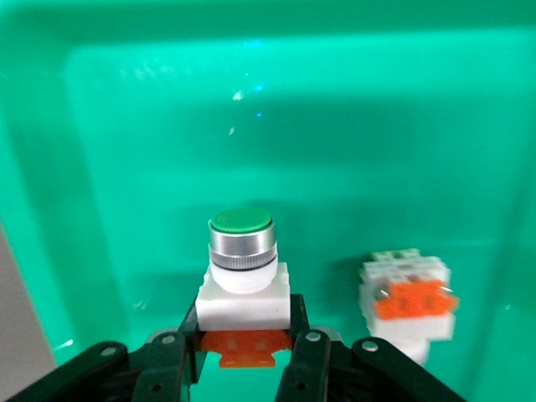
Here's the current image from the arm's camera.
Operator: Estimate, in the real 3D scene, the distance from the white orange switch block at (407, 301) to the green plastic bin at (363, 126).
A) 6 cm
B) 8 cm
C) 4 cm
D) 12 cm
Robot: B
